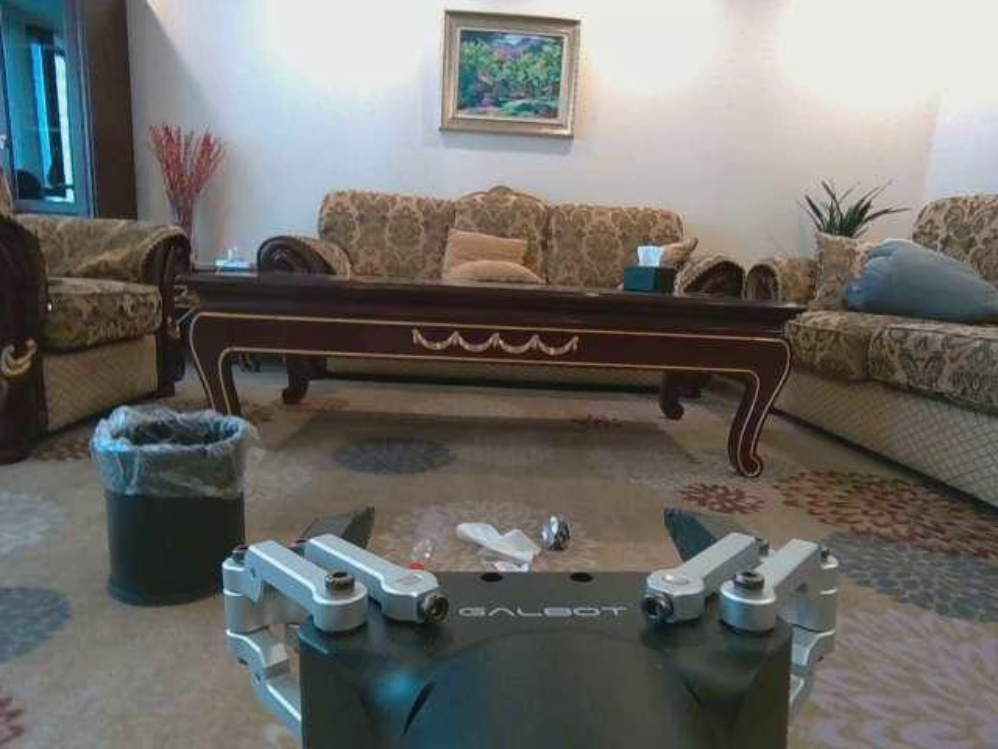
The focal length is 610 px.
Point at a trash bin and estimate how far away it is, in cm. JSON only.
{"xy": [172, 468], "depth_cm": 95.5}
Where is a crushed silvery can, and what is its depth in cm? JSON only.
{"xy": [555, 534], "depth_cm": 124.6}
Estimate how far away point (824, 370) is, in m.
2.224
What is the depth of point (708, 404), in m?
2.782
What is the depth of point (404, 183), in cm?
369.1
